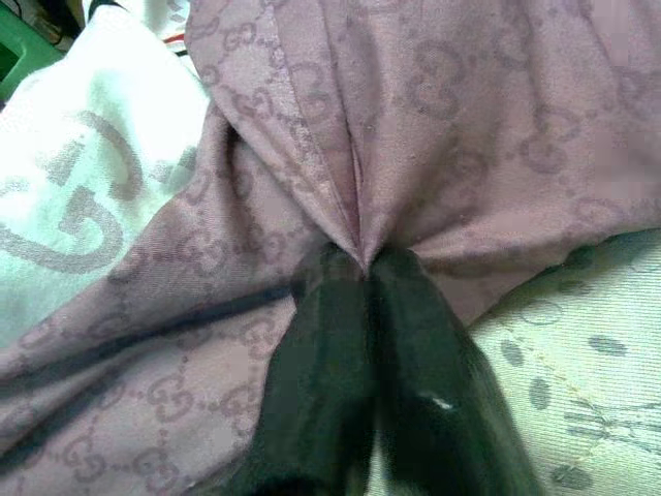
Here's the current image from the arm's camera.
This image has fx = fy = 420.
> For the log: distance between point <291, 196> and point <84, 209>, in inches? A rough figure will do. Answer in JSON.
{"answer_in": 2}
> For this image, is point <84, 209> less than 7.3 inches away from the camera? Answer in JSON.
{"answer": true}
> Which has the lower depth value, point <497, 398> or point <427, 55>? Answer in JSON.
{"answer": "point <497, 398>"}
